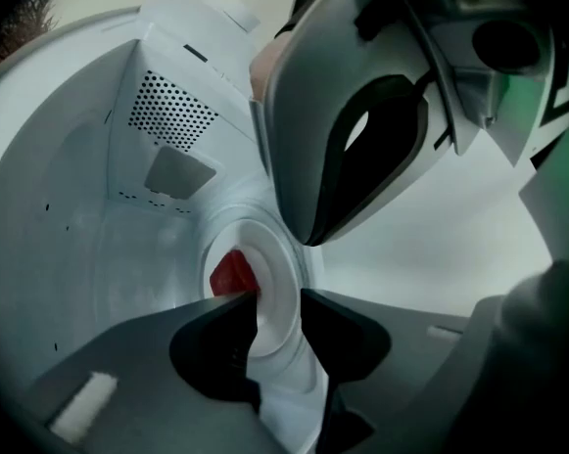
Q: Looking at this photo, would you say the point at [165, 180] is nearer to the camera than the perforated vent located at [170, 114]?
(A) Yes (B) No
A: B
